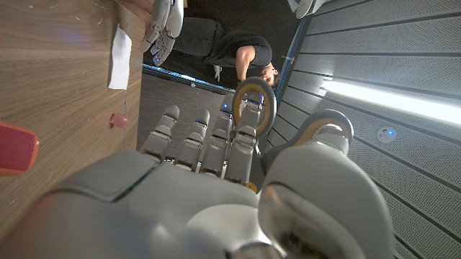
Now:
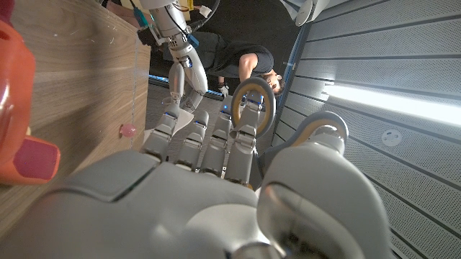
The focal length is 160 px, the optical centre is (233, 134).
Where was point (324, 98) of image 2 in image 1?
[322, 93]
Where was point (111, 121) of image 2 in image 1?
[101, 109]
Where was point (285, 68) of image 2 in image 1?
[284, 62]
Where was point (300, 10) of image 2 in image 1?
[301, 2]
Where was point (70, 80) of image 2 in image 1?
[51, 61]
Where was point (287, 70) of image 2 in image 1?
[286, 64]
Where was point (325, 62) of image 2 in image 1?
[325, 57]
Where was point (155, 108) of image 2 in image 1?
[149, 99]
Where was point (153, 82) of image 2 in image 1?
[148, 71]
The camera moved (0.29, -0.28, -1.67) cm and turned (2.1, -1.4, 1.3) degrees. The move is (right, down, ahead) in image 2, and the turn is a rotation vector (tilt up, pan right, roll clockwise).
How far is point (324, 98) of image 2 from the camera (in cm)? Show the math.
Match in image 1: (322, 93)
Lens distortion: small
With the camera's turn undone = (322, 93) rotated by (-2.1, 1.4, -1.3) degrees = (325, 97)
Shift in x = 325 - 324 = 1 px, too small to triangulate
Estimated depth: about 167.4 cm
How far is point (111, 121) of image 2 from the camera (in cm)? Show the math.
Match in image 1: (101, 109)
Lens distortion: small
With the camera's turn undone = (101, 109) rotated by (-2.1, 1.4, -1.3) degrees = (108, 118)
Shift in x = 108 - 111 = -3 px, too small to triangulate
Estimated depth: about 43.0 cm
